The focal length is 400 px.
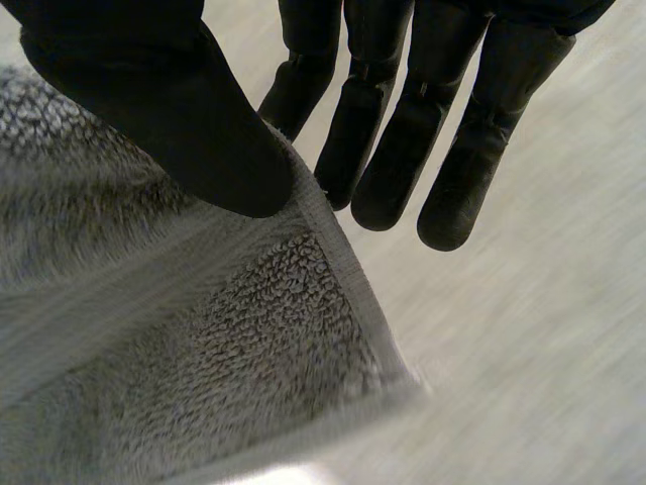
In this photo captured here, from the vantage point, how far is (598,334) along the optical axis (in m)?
0.47

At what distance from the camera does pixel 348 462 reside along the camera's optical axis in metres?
0.51

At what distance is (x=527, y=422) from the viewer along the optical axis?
477mm

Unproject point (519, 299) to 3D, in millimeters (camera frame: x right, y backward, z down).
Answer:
(246, -488, 74)

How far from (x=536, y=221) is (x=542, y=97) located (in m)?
0.16

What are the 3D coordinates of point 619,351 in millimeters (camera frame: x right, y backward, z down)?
(353, -463, 132)

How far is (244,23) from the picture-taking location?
57.7 cm

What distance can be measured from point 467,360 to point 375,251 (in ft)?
0.58

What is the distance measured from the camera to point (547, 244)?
1.593 ft

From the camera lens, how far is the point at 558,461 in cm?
46.8

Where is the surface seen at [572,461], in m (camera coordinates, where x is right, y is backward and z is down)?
(0.300, -0.466, 0.262)

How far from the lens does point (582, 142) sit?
19.10 inches

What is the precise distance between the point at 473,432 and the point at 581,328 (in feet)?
0.59

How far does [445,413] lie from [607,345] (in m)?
0.21

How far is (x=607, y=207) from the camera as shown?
476mm

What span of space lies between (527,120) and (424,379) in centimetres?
35.2

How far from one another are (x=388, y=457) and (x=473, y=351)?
17.4 cm

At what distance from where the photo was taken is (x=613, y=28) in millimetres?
488
